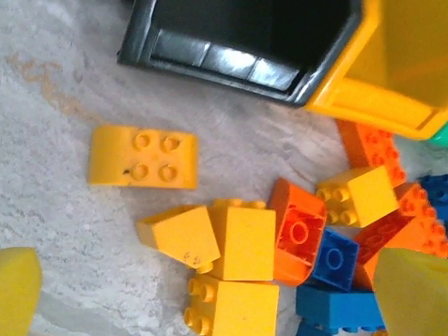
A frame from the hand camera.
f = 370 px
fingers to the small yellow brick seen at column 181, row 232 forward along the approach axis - 7.8 centimetres.
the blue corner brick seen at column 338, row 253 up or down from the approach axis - Down.
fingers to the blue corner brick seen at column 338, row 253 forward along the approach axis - 11.3 centimetres.
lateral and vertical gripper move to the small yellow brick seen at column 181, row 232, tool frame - 1.2 centimetres left and 5.6 centimetres down.
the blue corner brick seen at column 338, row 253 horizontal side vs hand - Right.
